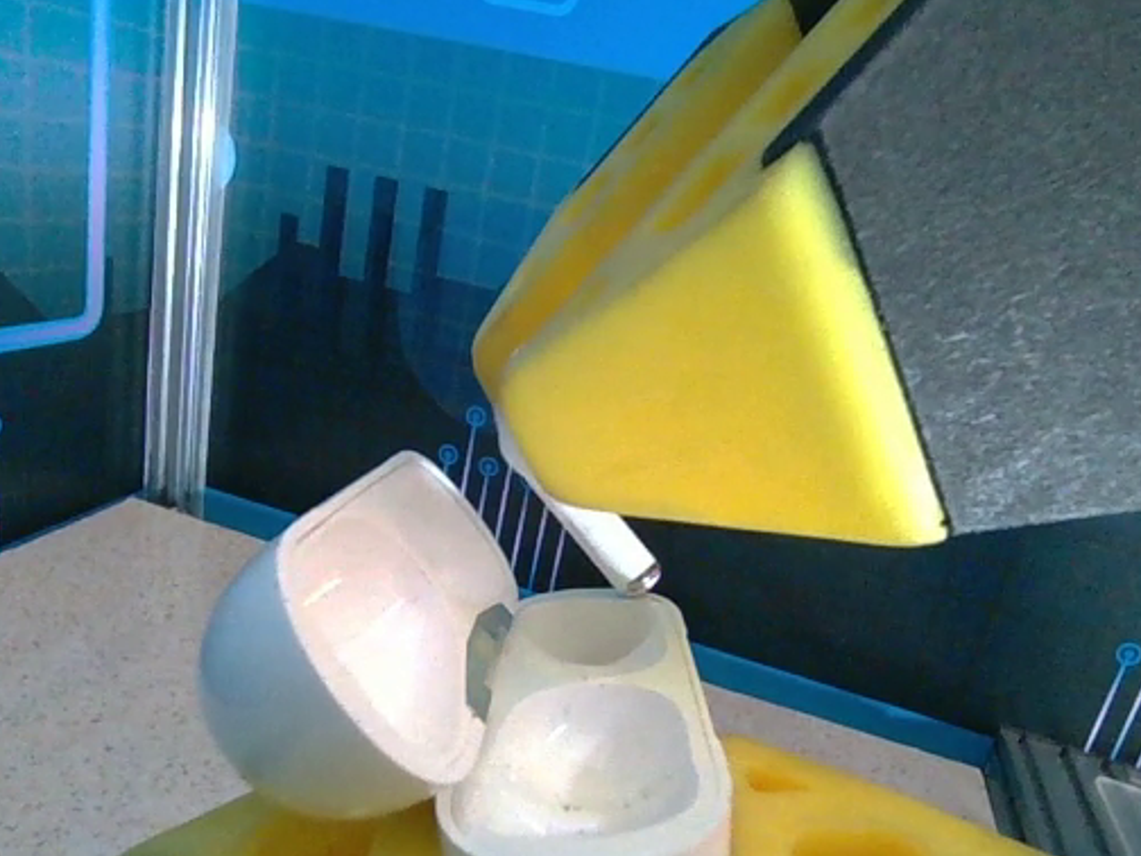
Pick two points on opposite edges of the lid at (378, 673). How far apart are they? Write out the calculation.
Actual size ≈ 2.2 cm
Edge pixels: (287, 530), (449, 784)
Apparent size = √((449 - 287)² + (784 - 530)²) = 301 px
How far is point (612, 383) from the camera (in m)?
0.076
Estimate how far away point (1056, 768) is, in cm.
62.2
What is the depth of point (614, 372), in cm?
7.5
